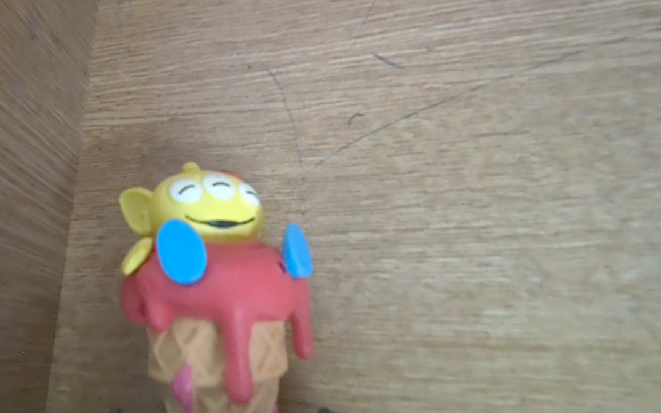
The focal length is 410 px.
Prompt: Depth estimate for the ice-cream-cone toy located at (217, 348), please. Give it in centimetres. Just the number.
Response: 7.4

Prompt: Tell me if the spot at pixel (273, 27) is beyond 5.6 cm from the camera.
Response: yes

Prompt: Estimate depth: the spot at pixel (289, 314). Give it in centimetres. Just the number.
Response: 8.5

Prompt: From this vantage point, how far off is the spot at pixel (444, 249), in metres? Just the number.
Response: 0.116

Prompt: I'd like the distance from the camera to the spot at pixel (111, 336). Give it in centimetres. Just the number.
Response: 10.5

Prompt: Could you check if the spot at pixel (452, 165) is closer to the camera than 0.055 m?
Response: no

